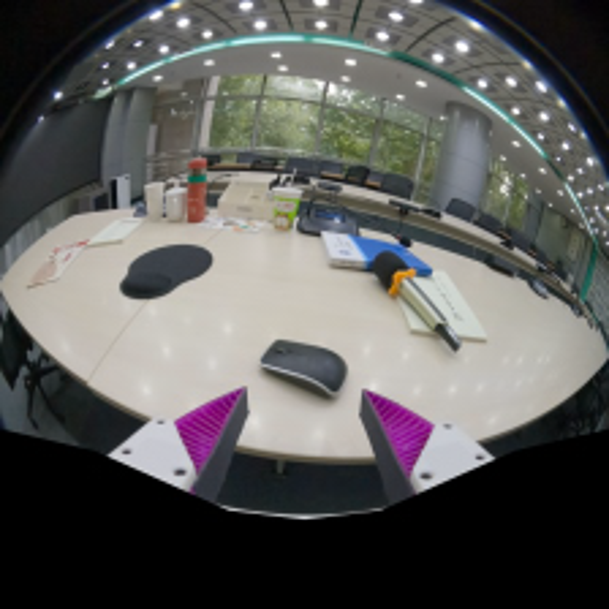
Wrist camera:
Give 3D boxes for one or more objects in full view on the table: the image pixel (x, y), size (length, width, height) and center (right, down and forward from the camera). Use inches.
1. black computer mouse: [322, 371], [4.0, 2.2, 1.1], [0.0, 3.1, 11.3] in

